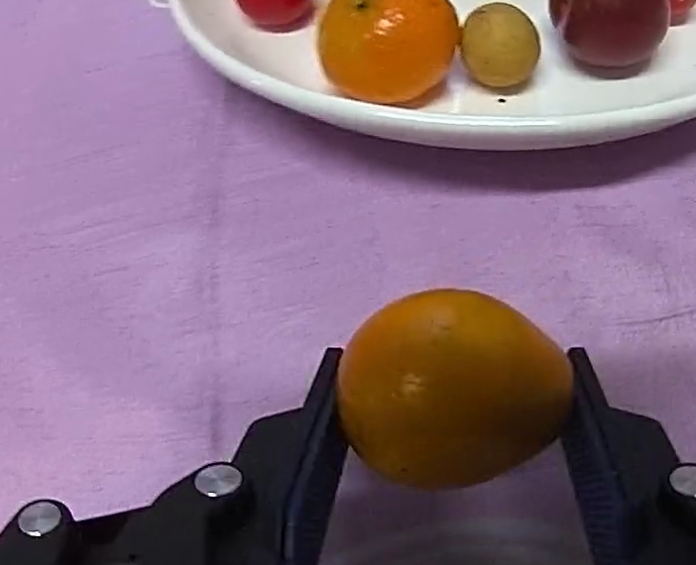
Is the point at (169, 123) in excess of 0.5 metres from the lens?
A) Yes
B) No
B) No
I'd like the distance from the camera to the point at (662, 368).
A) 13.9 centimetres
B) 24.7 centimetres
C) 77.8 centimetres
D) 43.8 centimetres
A) 13.9 centimetres
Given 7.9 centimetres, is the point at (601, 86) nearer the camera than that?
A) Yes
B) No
B) No
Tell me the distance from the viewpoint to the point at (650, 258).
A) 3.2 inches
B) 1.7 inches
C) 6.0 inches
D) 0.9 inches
C) 6.0 inches
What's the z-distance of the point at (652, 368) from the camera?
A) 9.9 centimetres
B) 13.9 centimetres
B) 13.9 centimetres
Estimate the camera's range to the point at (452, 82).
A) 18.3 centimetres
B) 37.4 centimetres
A) 18.3 centimetres
